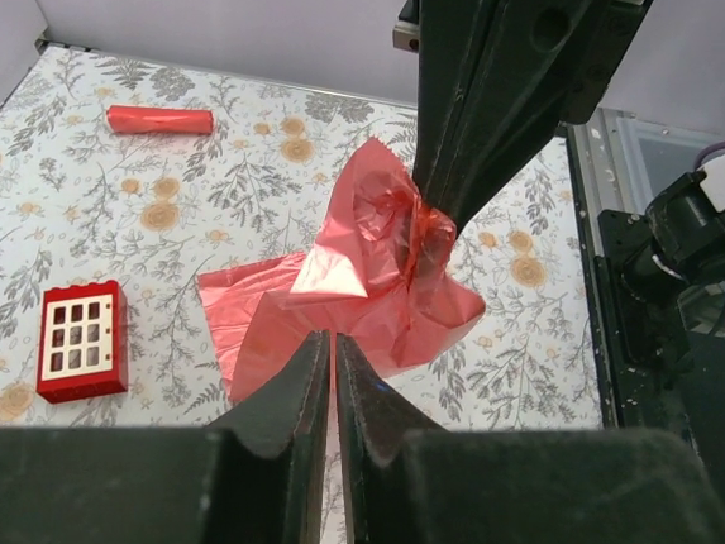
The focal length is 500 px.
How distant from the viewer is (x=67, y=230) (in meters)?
0.498

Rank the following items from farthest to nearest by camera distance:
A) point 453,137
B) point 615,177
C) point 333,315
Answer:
point 615,177 > point 333,315 > point 453,137

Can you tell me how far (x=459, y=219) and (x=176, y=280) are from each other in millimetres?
393

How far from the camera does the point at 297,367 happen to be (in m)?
0.111

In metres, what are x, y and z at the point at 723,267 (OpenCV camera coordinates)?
(0.323, -0.004, 0.458)

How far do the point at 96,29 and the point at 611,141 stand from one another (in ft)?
2.376

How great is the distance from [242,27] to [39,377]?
49.4cm

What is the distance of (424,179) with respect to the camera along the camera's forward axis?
0.150 metres

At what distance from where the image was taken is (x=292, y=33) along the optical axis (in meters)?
0.646

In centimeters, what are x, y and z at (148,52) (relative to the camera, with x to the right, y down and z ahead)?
(-30.2, -31.0, 68.8)

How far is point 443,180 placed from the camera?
14.8cm

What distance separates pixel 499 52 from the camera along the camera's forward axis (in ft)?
0.426

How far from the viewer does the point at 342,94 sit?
67.5cm

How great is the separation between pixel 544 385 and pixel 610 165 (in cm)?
34.6

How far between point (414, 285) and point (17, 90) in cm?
66.4

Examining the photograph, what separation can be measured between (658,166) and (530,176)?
0.192 meters

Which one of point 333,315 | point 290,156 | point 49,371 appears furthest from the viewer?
point 290,156

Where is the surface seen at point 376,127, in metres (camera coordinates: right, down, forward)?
(0.017, -0.186, 0.643)

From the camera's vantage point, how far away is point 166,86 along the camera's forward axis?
2.072 feet

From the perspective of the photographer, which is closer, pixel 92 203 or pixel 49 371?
pixel 49 371

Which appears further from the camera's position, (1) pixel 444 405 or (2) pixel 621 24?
(1) pixel 444 405

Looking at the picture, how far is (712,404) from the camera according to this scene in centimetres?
49.7

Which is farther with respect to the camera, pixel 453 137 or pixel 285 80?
pixel 285 80
